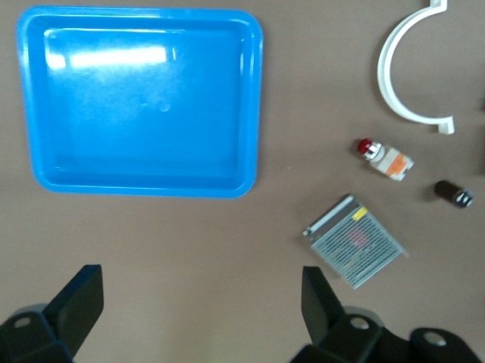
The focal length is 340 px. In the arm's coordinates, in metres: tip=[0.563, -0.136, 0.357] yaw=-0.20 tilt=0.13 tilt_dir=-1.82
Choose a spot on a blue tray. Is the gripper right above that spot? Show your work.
Blue tray: at (142, 96)
Where the gripper would land: (217, 146)
Offset right in the image ~ -0.111 m
Offset up in the image ~ 0.078 m
Image right, in the arm's axes = (cos(yaw), sin(yaw)) = (cos(-0.20), sin(-0.20)) = (0.980, -0.199)
Image up, in the arm's axes = (-sin(yaw), cos(yaw)) = (0.199, 0.980)
Move = offset right * image right + offset up * image up = -0.111 * (0.980, -0.199) + 0.078 * (0.199, 0.980) = (-0.093, 0.099) m
Goal = tip + move = (0.563, -0.136) + (-0.093, 0.099) = (0.470, -0.037) m
Length of the move = sqrt((-0.093)**2 + 0.099**2) = 0.136 m
Lined up (within 0.02 m)? 0.136 >= 0.02, so no
